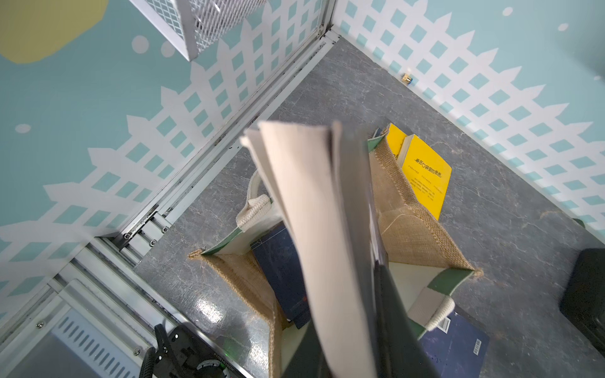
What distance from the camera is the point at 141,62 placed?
0.28 m

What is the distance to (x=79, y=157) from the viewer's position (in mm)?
311

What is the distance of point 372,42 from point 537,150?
18.08 inches

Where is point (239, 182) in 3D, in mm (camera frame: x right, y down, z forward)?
(-133, 1, 448)

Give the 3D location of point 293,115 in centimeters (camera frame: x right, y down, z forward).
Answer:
(-2.3, -15.6, 53.1)

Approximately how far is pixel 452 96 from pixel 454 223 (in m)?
0.29

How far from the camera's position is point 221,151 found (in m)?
0.45

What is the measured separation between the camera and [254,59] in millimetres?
465

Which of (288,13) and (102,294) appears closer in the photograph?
(102,294)

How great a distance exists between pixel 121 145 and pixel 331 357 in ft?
1.45

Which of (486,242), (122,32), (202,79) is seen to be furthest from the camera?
(486,242)

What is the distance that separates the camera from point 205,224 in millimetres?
399

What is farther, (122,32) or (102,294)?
(102,294)

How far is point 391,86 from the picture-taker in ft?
1.93

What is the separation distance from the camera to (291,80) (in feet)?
1.85

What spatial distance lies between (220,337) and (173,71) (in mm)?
418

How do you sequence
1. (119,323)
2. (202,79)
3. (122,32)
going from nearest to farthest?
(122,32) < (119,323) < (202,79)

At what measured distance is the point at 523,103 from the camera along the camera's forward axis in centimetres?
45.1

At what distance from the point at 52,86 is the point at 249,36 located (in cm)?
29.7

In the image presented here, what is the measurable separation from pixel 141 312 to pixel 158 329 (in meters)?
0.04

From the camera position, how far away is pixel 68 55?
223 mm

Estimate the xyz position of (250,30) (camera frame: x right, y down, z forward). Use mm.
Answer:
(-97, -267, 397)

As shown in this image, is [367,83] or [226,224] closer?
[226,224]
